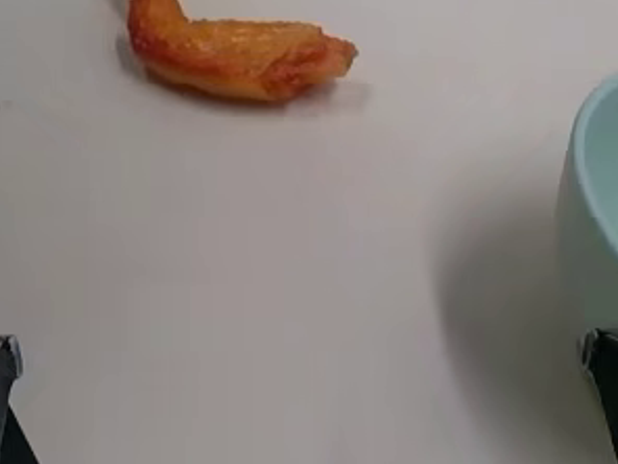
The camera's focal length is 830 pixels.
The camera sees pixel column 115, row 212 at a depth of 24 centimetres.
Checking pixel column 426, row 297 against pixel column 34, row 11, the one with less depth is pixel column 426, row 297.
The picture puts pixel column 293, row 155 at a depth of 27 centimetres.
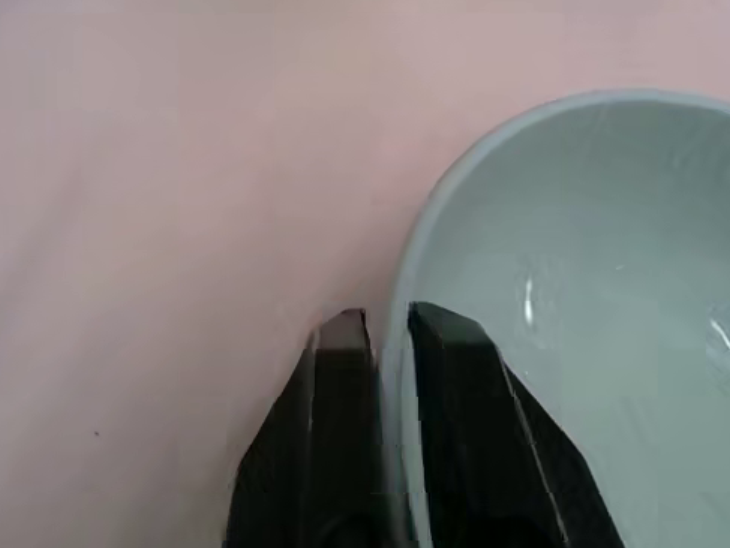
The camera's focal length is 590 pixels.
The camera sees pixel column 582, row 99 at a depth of 11 centimetres.
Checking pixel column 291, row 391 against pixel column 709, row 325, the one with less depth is pixel column 291, row 391.
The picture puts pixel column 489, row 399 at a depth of 7 centimetres.
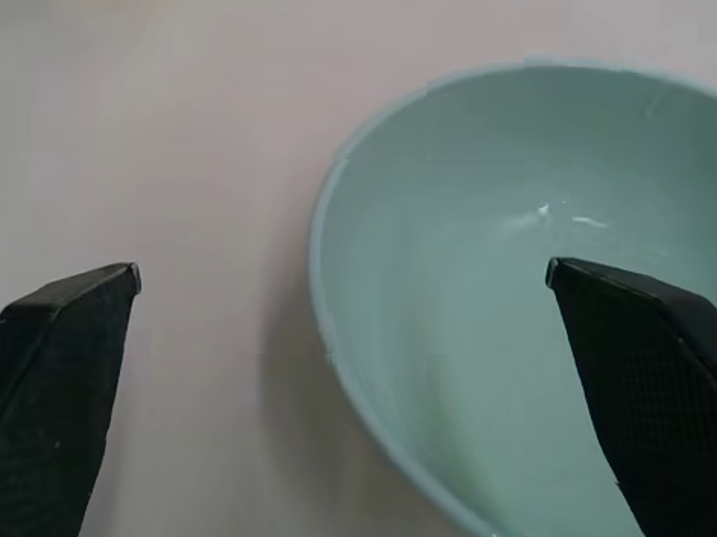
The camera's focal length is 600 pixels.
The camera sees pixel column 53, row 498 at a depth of 7 centimetres.
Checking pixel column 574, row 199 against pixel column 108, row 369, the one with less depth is pixel column 108, row 369.
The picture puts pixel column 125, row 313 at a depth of 10 centimetres.
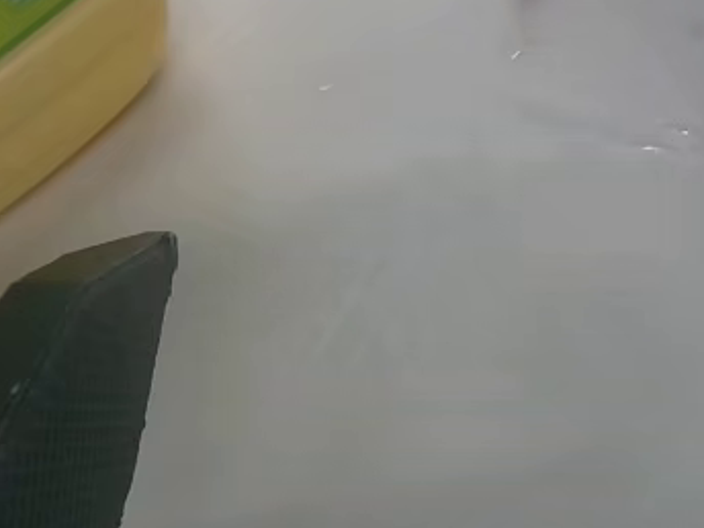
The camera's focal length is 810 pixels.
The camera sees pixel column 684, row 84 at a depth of 19 centimetres.
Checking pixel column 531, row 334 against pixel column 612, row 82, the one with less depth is pixel column 531, row 334.
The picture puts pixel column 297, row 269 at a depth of 18 centimetres.
